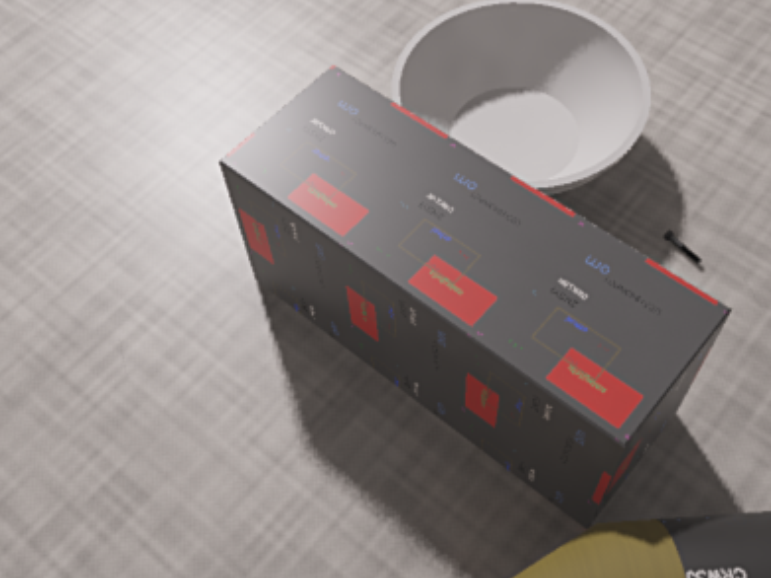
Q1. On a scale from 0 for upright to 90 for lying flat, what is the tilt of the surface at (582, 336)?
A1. Roughly 90°

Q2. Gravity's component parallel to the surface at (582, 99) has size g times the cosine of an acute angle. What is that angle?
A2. Roughly 47°

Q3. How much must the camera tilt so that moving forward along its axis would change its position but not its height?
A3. Roughly 58°

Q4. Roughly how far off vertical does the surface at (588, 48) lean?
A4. Roughly 31°

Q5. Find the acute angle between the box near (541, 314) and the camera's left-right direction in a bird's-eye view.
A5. Roughly 41°

